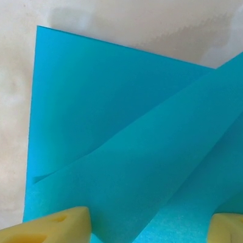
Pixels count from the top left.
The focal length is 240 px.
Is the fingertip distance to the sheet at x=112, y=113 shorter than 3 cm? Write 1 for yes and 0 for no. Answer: 0
